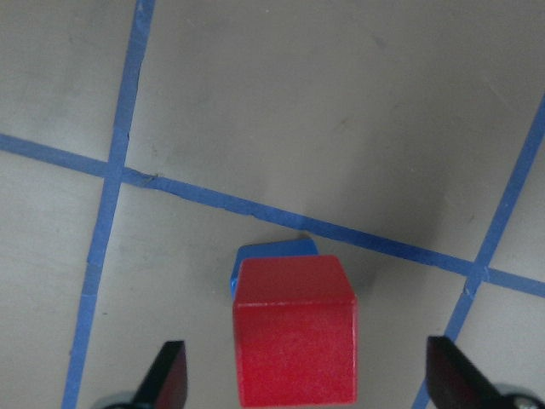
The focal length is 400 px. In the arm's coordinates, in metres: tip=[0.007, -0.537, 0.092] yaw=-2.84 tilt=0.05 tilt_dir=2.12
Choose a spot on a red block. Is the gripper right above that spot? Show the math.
Red block: pixel (295, 304)
Spot straight below the gripper: (303, 347)
Error right in the image: about -0.003 m
Error up in the image: about 0.018 m
Image right, in the arm's axes = (cos(yaw), sin(yaw)) = (cos(-2.84), sin(-2.84)) = (-0.955, -0.297)
Image up, in the arm's axes = (-sin(yaw), cos(yaw)) = (0.297, -0.955)
Move = error right * image right + error up * image up = -0.003 * (-0.955, -0.297) + 0.018 * (0.297, -0.955) = (0.008, -0.016) m
Goal = tip + move = (0.007, -0.537) + (0.008, -0.016) = (0.015, -0.553) m
Length of the move = sqrt(0.008^2 + (-0.016)^2) = 0.018 m
Lined up (within 0.02 m)? 0.018 < 0.02, so yes
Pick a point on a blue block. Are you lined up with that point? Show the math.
Blue block: pixel (294, 247)
Spot straight below the gripper: (303, 347)
Error right in the image: about 0.002 m
Error up in the image: about 0.018 m
Image right, in the arm's axes = (cos(yaw), sin(yaw)) = (cos(-2.84), sin(-2.84)) = (-0.955, -0.297)
Image up, in the arm's axes = (-sin(yaw), cos(yaw)) = (0.297, -0.955)
Move = error right * image right + error up * image up = 0.002 * (-0.955, -0.297) + 0.018 * (0.297, -0.955) = (0.003, -0.018) m
Goal = tip + move = (0.007, -0.537) + (0.003, -0.018) = (0.010, -0.555) m
Length of the move = sqrt(0.003^2 + (-0.018)^2) = 0.018 m
Lined up (within 0.02 m)? 0.018 < 0.02, so yes
